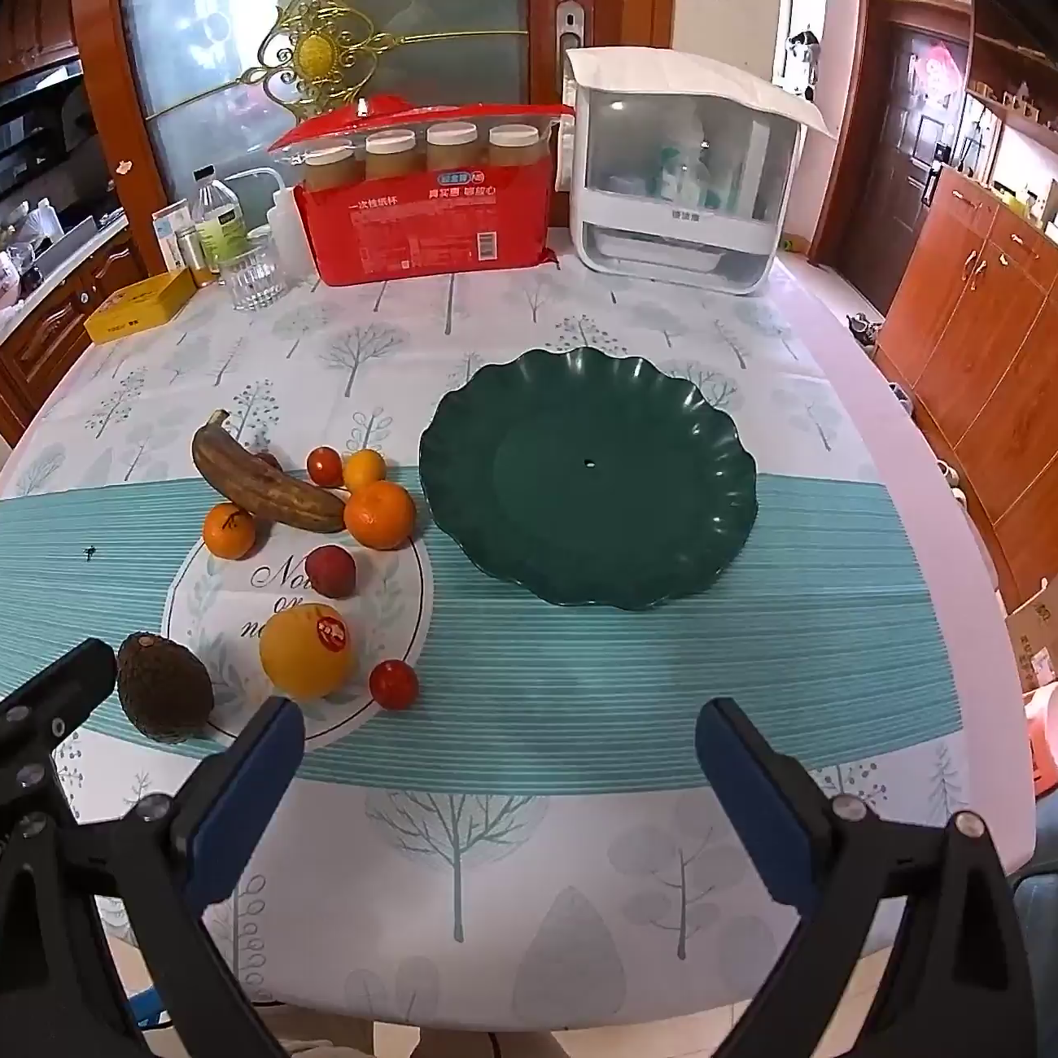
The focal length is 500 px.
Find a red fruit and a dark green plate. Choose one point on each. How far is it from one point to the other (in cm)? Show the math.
Red fruit: pixel (391, 681), depth ≈ 25.8 cm
Dark green plate: pixel (586, 475), depth ≈ 34.7 cm
Gap across the image ≈ 17.3 cm
Depth gap = 34.7 − 25.8 = 8.9 cm
Total distance = √(gap across the image² + depth gap²) = √(17.3² + 8.9²) = 19.5 cm
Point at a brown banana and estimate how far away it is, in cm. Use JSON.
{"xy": [255, 487], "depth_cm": 30.3}
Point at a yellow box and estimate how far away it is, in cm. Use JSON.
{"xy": [147, 303], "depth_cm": 51.3}
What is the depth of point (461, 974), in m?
0.191
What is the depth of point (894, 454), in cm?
37.4
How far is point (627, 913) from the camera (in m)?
0.207
